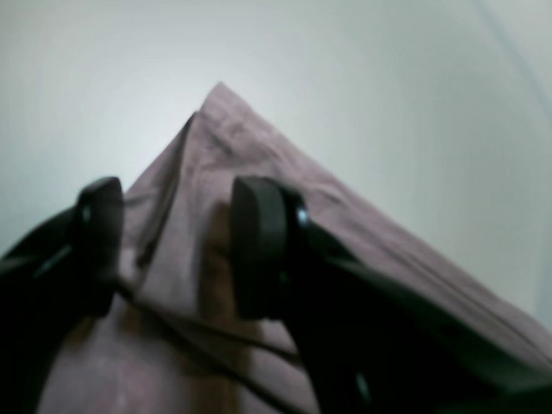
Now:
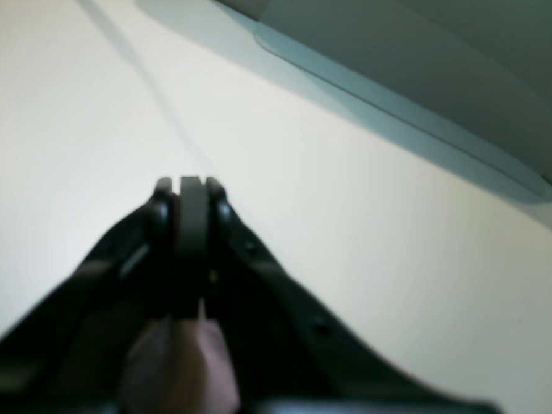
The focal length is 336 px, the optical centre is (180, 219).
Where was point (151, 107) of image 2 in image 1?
out of view
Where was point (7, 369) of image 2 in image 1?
on the gripper
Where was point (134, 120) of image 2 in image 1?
out of view
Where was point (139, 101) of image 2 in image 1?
out of view
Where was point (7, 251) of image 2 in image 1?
out of view
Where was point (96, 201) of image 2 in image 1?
out of view
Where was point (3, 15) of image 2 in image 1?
out of view
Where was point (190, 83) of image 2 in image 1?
out of view
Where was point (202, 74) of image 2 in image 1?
out of view
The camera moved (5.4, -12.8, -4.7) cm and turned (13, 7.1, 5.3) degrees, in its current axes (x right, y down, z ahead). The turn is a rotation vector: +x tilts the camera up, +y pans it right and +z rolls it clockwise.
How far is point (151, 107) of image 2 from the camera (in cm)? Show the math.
Match in image 1: out of view, so can't triangulate
Estimated depth ≈ 32.3 cm
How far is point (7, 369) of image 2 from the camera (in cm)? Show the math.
Match in image 1: it moves with the camera, so can't triangulate
Estimated depth ≈ 5.1 cm
